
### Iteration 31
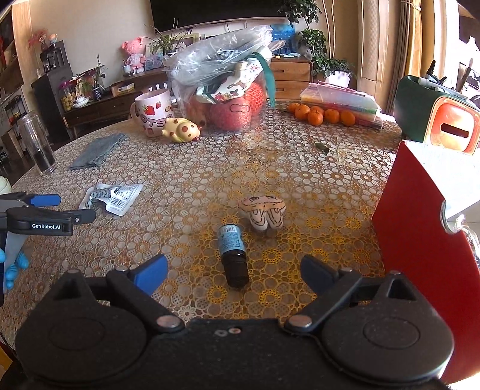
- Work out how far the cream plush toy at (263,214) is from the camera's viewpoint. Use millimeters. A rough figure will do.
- 227 mm
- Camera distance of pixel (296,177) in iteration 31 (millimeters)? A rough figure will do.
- 313 mm
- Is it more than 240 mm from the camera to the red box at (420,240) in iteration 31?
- no

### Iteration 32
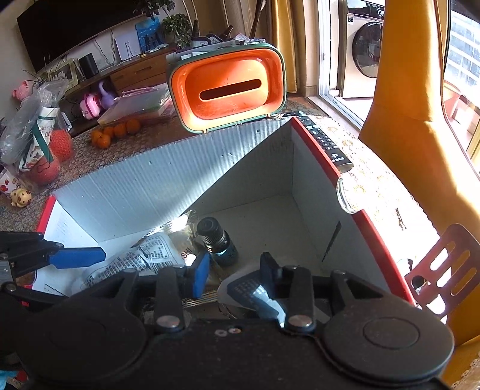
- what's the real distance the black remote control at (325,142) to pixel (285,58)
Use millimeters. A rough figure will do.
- 1295 mm
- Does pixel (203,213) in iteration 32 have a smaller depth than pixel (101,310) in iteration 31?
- no
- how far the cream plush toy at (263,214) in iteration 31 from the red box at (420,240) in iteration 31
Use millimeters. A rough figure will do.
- 154 mm
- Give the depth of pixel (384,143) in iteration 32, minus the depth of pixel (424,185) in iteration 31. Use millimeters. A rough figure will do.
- 294 mm
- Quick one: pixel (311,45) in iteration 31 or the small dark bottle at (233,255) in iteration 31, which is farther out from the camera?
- pixel (311,45) in iteration 31
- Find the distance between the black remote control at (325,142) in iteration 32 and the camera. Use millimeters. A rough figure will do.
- 315 mm
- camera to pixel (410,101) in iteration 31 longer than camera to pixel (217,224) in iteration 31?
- yes
